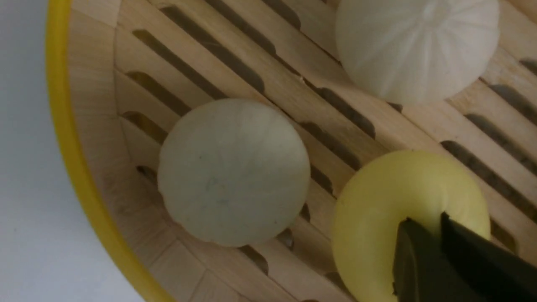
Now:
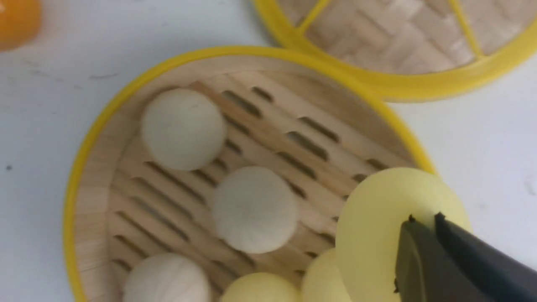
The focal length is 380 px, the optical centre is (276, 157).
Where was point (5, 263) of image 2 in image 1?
out of view
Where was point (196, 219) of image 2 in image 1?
[279, 51]
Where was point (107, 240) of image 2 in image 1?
[114, 76]
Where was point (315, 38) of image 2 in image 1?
out of view
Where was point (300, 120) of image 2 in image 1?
out of view
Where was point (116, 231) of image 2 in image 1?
[132, 64]
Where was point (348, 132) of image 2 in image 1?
out of view
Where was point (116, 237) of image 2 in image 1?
[129, 76]
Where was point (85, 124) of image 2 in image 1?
out of view
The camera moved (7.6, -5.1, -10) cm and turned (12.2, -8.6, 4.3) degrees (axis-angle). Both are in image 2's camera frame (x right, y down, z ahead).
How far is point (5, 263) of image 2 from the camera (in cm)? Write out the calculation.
Same point in image 1: out of view, so can't triangulate
Depth by eye ≈ 30.9 cm
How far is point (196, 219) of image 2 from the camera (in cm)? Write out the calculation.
Same point in image 1: (279, 51)
Lens distortion: small
Corrected for the turn = (279, 51) rotated by (-12.2, 8.6, -4.3) degrees = (331, 132)
Parallax in x = 331 - 196 = 135 px
Pixels from centre = 331 - 276 = 55 px
Depth = (focal length * move right - pixels from centre * move ahead) / parallax = (380 * 7.6 - 55 * (-10)) / 135 = (2888 - (-550)) / 135 = 3438 / 135 = 25.5 cm
